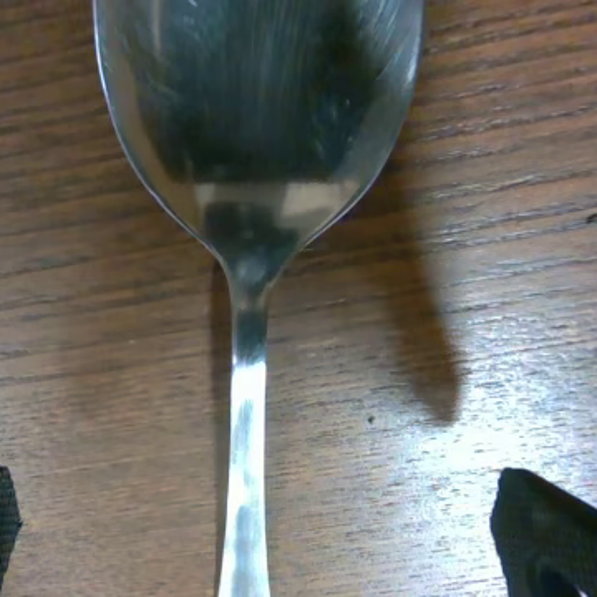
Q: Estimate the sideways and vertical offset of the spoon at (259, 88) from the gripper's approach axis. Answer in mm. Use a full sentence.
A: The alignment correction needed for the spoon at (259, 88) in gripper coordinates is 2 mm right and 66 mm up.
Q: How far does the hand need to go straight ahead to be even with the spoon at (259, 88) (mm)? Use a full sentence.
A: Along the tool axis, the spoon at (259, 88) sits beyond the tool tip by 7 mm.
